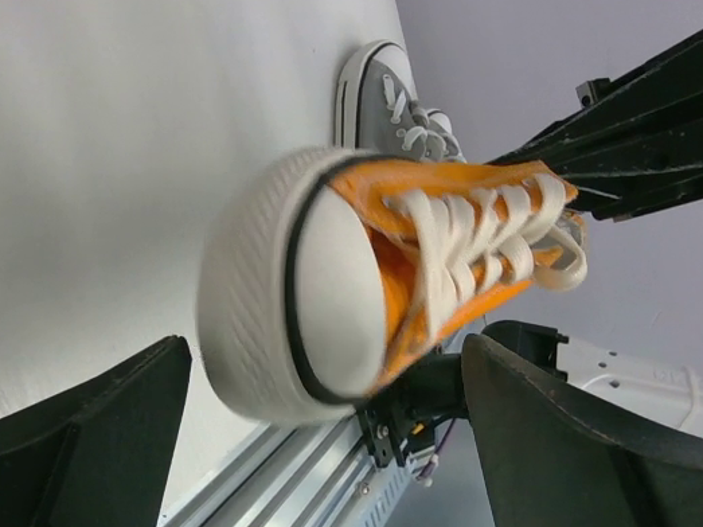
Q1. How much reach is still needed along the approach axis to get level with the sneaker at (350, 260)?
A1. 1.2 centimetres

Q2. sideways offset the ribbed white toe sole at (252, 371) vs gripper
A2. Left: 1.8 centimetres

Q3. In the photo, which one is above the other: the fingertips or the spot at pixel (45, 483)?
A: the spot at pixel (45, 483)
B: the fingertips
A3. B

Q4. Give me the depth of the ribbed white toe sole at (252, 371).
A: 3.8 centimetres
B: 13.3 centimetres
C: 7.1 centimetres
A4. B

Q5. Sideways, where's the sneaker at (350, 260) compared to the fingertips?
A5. Right: 0.7 centimetres

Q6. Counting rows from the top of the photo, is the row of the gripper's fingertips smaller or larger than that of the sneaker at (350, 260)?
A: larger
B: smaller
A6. A

